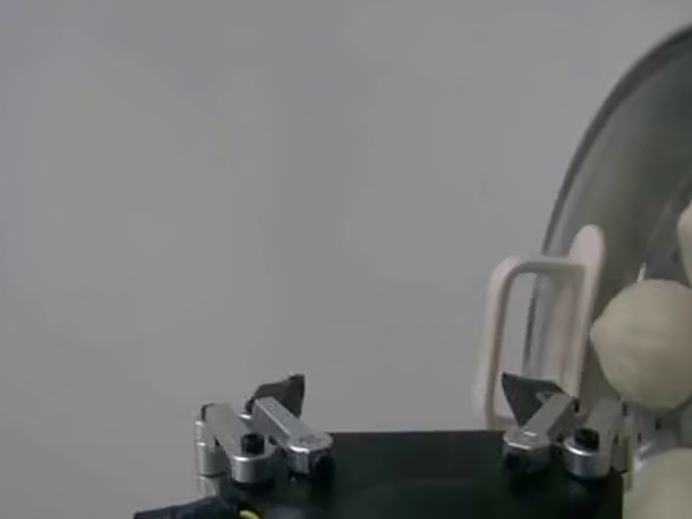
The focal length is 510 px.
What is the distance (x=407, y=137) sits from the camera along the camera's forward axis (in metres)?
0.564

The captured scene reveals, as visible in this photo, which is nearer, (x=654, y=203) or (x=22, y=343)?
(x=654, y=203)

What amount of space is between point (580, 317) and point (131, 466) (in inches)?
22.71

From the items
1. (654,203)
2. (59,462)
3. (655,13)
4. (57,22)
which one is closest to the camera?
(654,203)

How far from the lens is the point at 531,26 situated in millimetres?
541

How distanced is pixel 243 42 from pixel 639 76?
449 mm

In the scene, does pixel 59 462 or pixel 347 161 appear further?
pixel 59 462

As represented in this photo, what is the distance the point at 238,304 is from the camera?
1.987 ft

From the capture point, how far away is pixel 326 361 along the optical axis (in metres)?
0.598

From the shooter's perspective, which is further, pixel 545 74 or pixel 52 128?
pixel 52 128

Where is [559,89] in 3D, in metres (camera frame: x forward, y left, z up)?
(0.543, -0.236, 0.187)

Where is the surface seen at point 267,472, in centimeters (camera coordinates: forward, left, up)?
(15.2, 2.3, -6.4)

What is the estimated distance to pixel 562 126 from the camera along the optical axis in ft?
1.788

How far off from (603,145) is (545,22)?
32.1 centimetres

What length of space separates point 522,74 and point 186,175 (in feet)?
1.306

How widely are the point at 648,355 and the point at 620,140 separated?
0.124 metres

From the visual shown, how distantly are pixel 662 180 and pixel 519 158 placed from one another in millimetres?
280

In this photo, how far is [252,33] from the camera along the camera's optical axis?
0.576 metres

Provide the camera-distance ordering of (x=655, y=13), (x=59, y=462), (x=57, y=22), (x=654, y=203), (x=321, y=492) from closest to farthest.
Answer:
(x=321, y=492) → (x=654, y=203) → (x=655, y=13) → (x=57, y=22) → (x=59, y=462)

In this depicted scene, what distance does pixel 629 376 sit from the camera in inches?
11.04

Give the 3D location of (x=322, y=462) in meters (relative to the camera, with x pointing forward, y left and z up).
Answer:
(0.153, 0.007, -0.062)

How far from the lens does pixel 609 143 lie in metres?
0.288

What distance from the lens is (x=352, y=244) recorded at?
0.581 m
